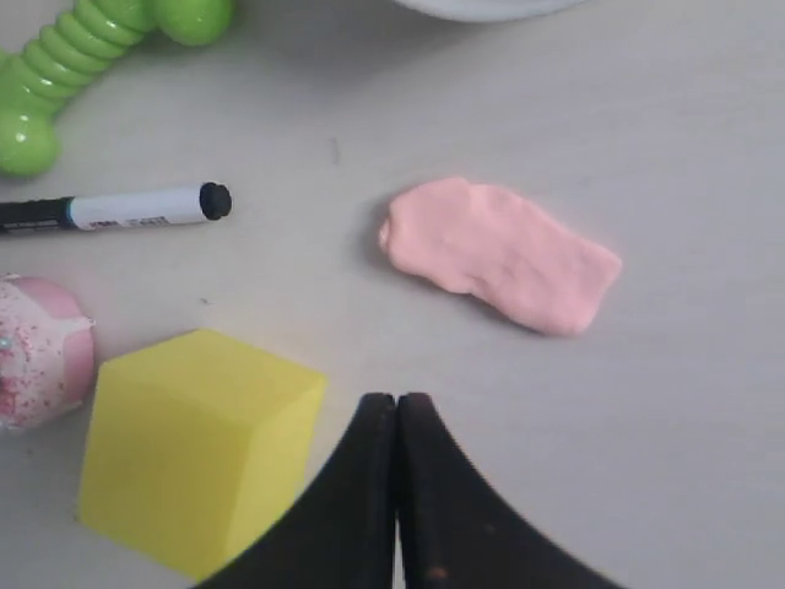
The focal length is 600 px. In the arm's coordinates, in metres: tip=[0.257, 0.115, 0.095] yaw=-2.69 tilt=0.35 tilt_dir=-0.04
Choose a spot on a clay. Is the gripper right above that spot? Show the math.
Clay: pixel (478, 239)
Going straight down, the gripper lands at: (481, 308)
Error right in the picture ≈ -0.002 m
Error up in the picture ≈ 0.026 m
Picture right, in the arm's axes = (cos(yaw), sin(yaw)) = (cos(-2.69), sin(-2.69)) = (-0.900, -0.436)
Picture up, in the arm's axes = (-sin(yaw), cos(yaw)) = (0.436, -0.900)
Move = error right × picture right + error up × picture up = -0.002 × (-0.900, -0.436) + 0.026 × (0.436, -0.900) = (0.013, -0.023) m
New position = tip + move = (0.257, 0.115) + (0.013, -0.023) = (0.270, 0.092) m
Length of the move = √(0.013² + (-0.023)²) = 0.026 m
Lined up (within 0.02 m)? 0.026 ≥ 0.02, so no
